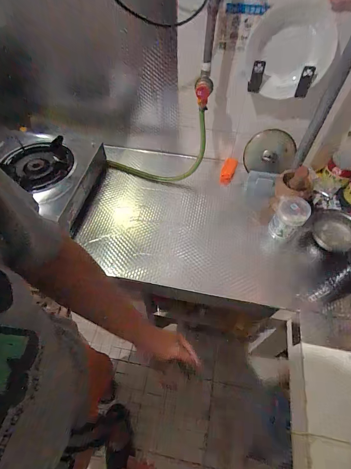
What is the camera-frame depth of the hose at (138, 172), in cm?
89.6
